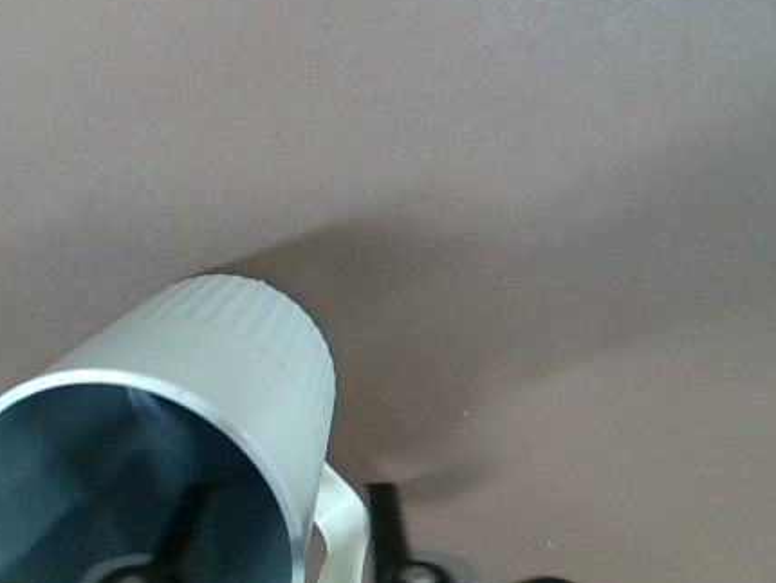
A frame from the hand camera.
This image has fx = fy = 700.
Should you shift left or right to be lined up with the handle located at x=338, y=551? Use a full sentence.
In this image, the handle located at x=338, y=551 sits on the gripper's right.
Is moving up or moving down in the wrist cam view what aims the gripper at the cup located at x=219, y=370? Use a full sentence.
In the camera picture, the vertical way to aim at the cup located at x=219, y=370 is up.
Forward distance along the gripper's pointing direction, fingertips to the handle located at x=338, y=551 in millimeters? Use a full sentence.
Projected onto the approach axis, the distance from the fingertips to the handle located at x=338, y=551 comes to 47mm.
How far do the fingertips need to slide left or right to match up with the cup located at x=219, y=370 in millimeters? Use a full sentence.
Seen from the wrist camera, the cup located at x=219, y=370 is offset from the fingertips by 16mm to the left.
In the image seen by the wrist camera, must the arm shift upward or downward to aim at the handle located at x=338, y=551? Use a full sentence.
To point straight at the handle located at x=338, y=551, the robot's hand shifts in its camera picture down.
